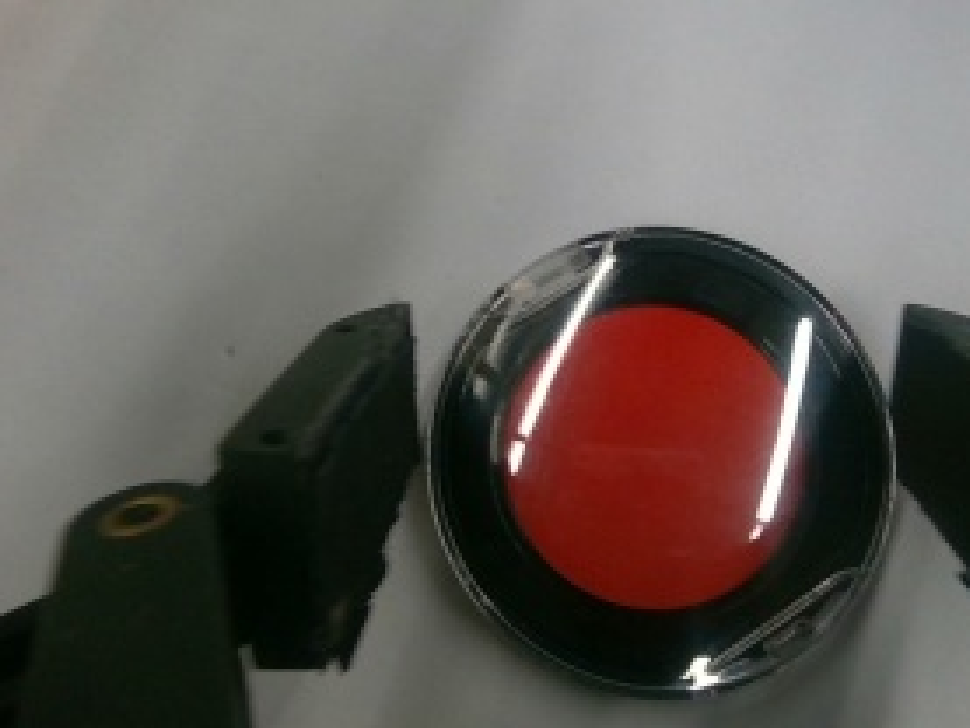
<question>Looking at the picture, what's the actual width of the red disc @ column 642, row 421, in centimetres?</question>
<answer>4.0 centimetres</answer>
